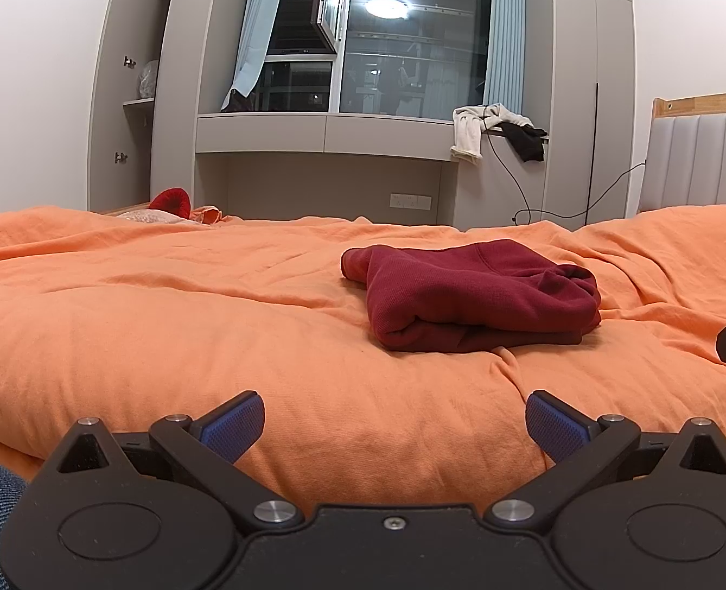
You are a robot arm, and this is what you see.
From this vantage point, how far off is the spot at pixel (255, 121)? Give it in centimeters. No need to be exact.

187 centimetres

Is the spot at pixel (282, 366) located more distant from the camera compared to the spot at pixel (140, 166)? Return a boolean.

false

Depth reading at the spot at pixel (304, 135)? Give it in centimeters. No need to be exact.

188 centimetres

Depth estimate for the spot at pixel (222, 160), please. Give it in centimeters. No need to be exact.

227 centimetres

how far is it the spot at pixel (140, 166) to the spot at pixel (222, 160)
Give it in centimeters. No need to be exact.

56 centimetres

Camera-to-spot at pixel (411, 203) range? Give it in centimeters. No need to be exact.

241 centimetres

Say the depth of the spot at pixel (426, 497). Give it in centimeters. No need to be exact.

19 centimetres

